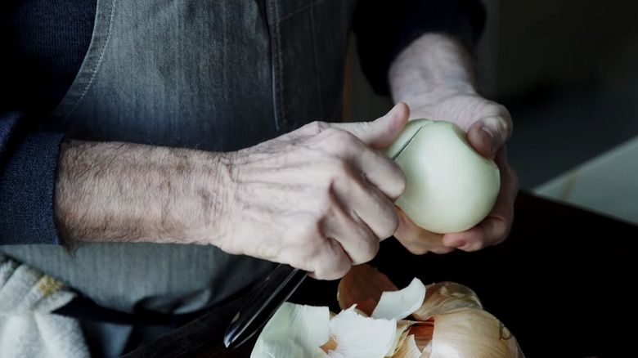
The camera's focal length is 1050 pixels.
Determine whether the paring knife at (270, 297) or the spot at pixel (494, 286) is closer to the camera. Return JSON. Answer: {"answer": "paring knife at (270, 297)"}
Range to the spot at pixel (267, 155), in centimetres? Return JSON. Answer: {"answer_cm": 70.7}
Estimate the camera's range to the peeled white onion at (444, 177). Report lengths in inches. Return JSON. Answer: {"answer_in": 28.8}
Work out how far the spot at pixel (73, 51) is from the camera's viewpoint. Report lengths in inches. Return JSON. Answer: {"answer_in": 30.8}
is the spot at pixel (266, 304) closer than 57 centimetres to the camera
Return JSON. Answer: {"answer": false}
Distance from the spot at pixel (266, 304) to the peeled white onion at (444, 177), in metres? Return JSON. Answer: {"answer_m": 0.152}
